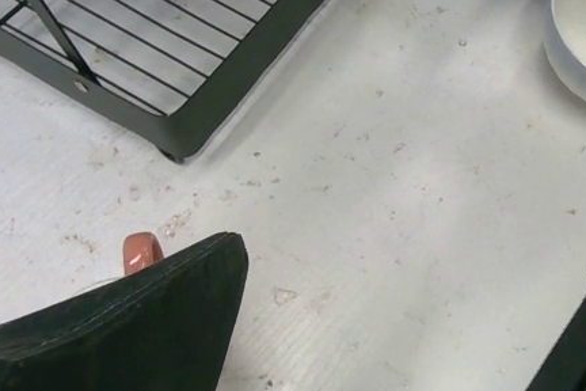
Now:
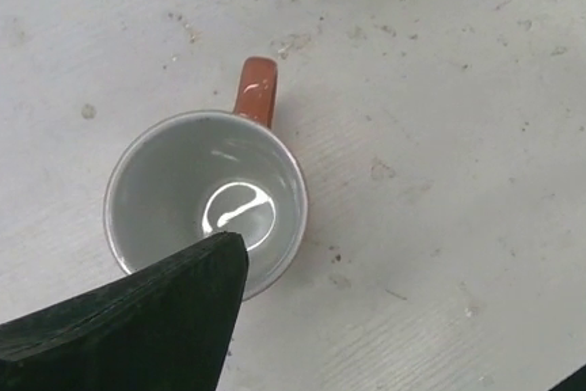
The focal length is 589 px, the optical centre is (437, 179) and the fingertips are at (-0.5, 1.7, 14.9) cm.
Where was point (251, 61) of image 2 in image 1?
[130, 238]
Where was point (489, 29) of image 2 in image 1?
[335, 152]
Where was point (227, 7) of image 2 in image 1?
[113, 214]
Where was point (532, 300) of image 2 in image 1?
[454, 355]
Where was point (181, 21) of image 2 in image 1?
[77, 239]
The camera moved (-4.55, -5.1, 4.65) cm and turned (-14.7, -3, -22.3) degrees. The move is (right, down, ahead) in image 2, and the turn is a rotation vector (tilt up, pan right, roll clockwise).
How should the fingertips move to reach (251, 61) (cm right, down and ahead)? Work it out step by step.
Same point in image 1: (130, 238)
Lens distortion: small
Corrected for the turn = (130, 238) rotated by (14.7, 3, 22.3) degrees = (188, -27)
Parallax in y = -27 - 61 = -88 px
Pixels from centre = -27 - 179 = -206 px
Depth = (focal length * move down - pixels from centre * move ahead) / parallax = (589 * (-5.1) - (-206) * 4.65) / (-88) = (-3003.9 - (-957.9)) / (-88) = -2046 / (-88) = 23.2 cm
Right of the camera = (x - centre x) * depth / focal length = (251 - 437) * 23.2 / 589 = -7.3 cm
Down from the camera = (y - centre y) * depth / focal length = (61 - 179) * 23.2 / 589 = -4.6 cm
Offset = (right, down, depth) - fingertips = (-7.3, -4.6, 23.2) - (-0.5, 1.7, 14.9) = (-6.8, -6.3, 8.3) cm
If I closed now, would that point be between the fingertips? no
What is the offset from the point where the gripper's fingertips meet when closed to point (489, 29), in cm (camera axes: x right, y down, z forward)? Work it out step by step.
Same point in image 1: (335, 152)
Lens distortion: small
Corrected for the turn = (335, 152) rotated by (14.7, 3, 22.3) degrees = (410, -33)
Parallax in x = 410 - 489 = -79 px
Pixels from centre = 410 - 437 = -27 px
Depth = (focal length * move right - pixels from centre * move ahead) / parallax = (589 * (-4.55) - (-27) * 4.65) / (-79) = (-2679.95 - (-125.55)) / (-79) = -2554.4 / (-79) = 32.3 cm
Right of the camera = (x - centre x) * depth / focal length = (489 - 437) * 32.3 / 589 = 2.9 cm
Down from the camera = (y - centre y) * depth / focal length = (29 - 179) * 32.3 / 589 = -8.2 cm
Offset = (right, down, depth) - fingertips = (2.9, -8.2, 32.3) - (-0.5, 1.7, 14.9) = (3.4, -9.9, 17.4) cm
If I closed now, would that point be between the fingertips? no
